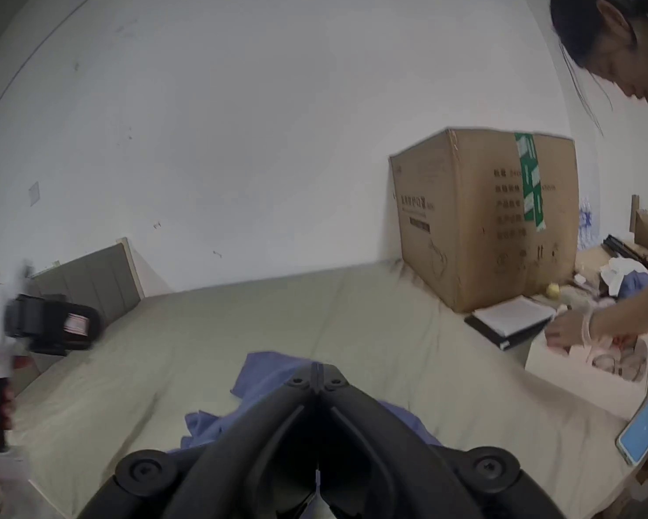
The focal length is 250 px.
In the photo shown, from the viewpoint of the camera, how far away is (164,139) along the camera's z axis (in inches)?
41.28

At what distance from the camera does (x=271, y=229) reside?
1188 millimetres

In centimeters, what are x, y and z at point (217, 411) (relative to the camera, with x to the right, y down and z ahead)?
(-21.1, 30.4, 40.9)

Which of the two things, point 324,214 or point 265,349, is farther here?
point 324,214

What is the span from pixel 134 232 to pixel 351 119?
1339mm

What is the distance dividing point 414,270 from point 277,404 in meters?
1.04

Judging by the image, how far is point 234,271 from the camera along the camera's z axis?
4.071 feet

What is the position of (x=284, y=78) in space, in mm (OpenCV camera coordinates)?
(-184, -871, 988)

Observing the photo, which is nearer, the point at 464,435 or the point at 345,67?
the point at 464,435

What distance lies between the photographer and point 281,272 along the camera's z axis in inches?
48.95

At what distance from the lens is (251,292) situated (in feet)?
3.50

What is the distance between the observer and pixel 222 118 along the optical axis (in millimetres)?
1035

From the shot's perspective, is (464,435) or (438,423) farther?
(438,423)

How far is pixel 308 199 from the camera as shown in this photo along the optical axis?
3.777 ft

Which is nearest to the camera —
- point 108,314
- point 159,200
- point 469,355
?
point 469,355

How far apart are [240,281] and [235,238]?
22.8cm

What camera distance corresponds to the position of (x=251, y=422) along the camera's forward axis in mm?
65

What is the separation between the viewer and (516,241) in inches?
22.66

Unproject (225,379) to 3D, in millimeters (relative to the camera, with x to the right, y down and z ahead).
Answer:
(-229, 281, 510)

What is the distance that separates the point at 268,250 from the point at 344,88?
874 mm

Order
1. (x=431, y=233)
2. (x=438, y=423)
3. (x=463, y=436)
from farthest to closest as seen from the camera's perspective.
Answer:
(x=431, y=233)
(x=438, y=423)
(x=463, y=436)

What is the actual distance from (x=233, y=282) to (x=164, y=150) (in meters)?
0.81

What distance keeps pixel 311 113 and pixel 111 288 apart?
134.4 centimetres
